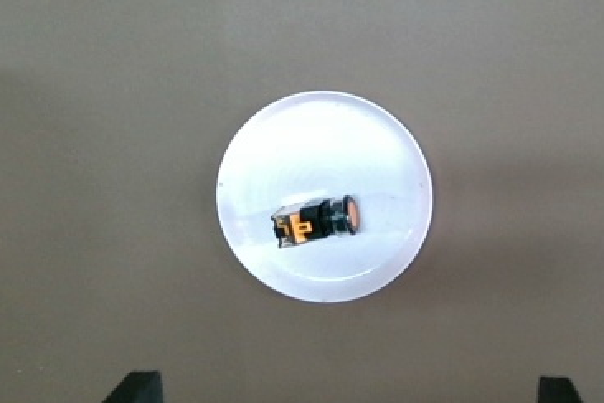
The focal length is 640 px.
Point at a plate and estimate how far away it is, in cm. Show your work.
Location: (319, 144)
Edge pixels: (217, 196), (431, 196)
Apparent size = 431 - 217 = 214 px
True size: about 18.5 cm
Distance = focal length * true size / apparent size = 640 * 18.5 / 214 = 55.3 cm
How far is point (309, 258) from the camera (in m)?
0.571
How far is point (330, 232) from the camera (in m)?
0.537
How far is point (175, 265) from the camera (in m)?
0.575
